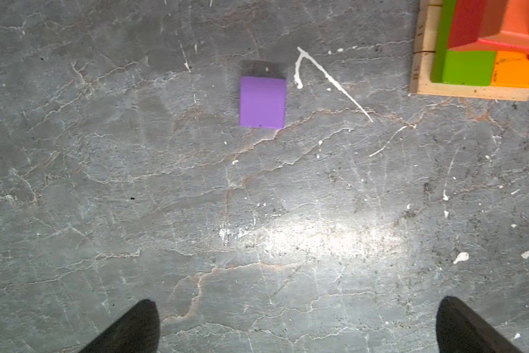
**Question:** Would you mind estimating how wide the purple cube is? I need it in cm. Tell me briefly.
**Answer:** 2.9 cm

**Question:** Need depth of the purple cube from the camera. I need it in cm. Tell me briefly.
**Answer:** Close to 18.2 cm.

